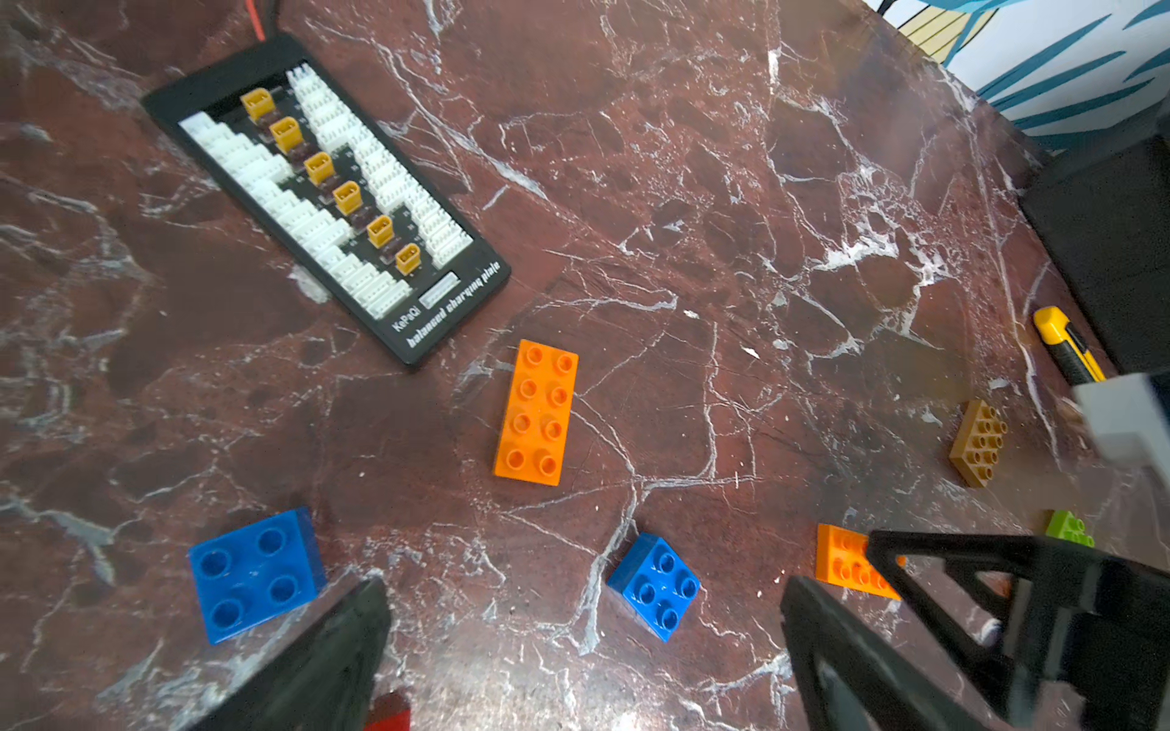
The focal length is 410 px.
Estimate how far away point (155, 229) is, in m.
0.17
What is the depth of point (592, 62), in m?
0.27
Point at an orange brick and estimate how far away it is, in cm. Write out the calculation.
Location: (530, 455)
Endpoints: (507, 407), (569, 418)
Size in the image = √((569 − 507)² + (418 − 407)²) = 63 px
Actual size ≈ 3.1 cm
Distance = focal length × actual size ÷ size in the image = 410 × 3.1 ÷ 63 = 20.2 cm
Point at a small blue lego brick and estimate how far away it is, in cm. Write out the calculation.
Location: (258, 569)
Endpoints: (241, 529), (273, 616)
Size in the image = √((273 − 241)² + (616 − 529)²) = 93 px
Actual size ≈ 3.1 cm
Distance = focal length × actual size ÷ size in the image = 410 × 3.1 ÷ 93 = 13.7 cm
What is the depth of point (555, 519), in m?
0.20
